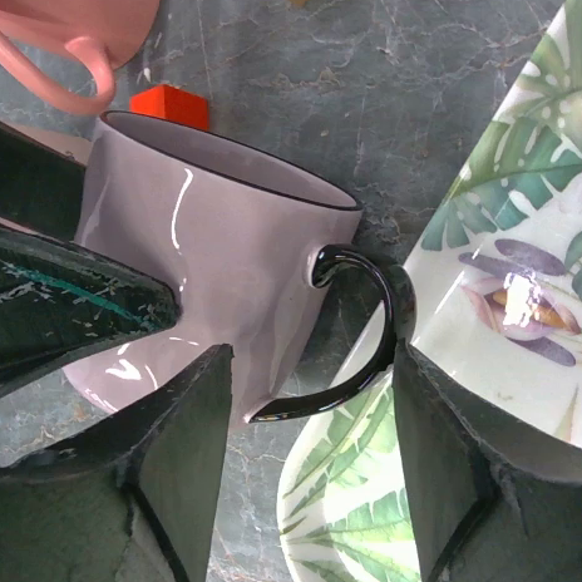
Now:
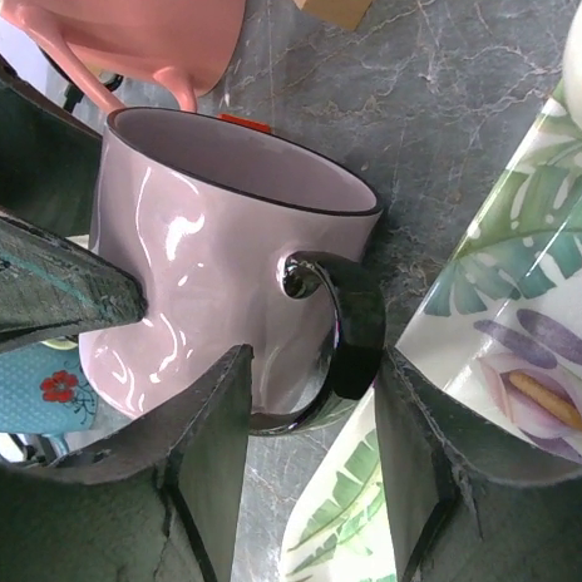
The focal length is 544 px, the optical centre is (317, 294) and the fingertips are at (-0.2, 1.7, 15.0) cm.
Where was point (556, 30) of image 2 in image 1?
[506, 12]
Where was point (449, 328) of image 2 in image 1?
[440, 261]
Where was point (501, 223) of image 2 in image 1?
[486, 166]
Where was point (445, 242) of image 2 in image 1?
[417, 193]
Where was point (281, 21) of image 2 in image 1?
out of view
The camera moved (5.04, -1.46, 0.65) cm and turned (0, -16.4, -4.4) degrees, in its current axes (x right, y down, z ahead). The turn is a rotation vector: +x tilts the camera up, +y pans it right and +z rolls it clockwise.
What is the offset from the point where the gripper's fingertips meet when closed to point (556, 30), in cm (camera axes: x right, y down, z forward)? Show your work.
Same point in image 1: (506, 12)
Lens distortion: small
With the camera's turn undone = (506, 12) rotated by (0, 16.4, 4.4) degrees = (733, -11)
Shift in x = 733 - 556 = 177 px
Pixels from centre = 733 - 317 = 416 px
Depth = (focal length * move right - pixels from centre * move ahead) / shift = (544 * 5.04 - 416 * 0.65) / 177 = (2741.76 - 270.4) / 177 = 2471.36 / 177 = 14.0 cm
Right of the camera = (x - centre x) * depth / focal length = (556 - 317) * 14.0 / 544 = 6.2 cm
Down from the camera = (y - centre y) * depth / focal length = (30 - 294) * 14.0 / 544 = -6.8 cm
From the fingertips = (right, down, depth) - fingertips = (6.2, -6.8, 14.0) - (-0.2, 1.7, 15.0) = (6.4, -8.5, -1.0) cm
Would the fingertips close on that exact spot? no
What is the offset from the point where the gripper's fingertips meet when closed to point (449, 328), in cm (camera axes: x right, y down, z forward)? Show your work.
Same point in image 1: (440, 261)
Lens distortion: small
With the camera's turn undone = (440, 261) rotated by (0, 16.4, 4.4) degrees = (623, 274)
Shift in x = 623 - 449 = 174 px
Pixels from centre = 623 - 317 = 306 px
Depth = (focal length * move right - pixels from centre * move ahead) / shift = (544 * 5.04 - 306 * 0.65) / 174 = (2741.76 - 198.9) / 174 = 2542.86 / 174 = 14.6 cm
Right of the camera = (x - centre x) * depth / focal length = (449 - 317) * 14.6 / 544 = 3.5 cm
Down from the camera = (y - centre y) * depth / focal length = (328 - 294) * 14.6 / 544 = 0.9 cm
From the fingertips = (right, down, depth) - fingertips = (3.5, 0.9, 14.6) - (-0.2, 1.7, 15.0) = (3.7, -0.8, -0.4) cm
Would the fingertips close on that exact spot? maybe
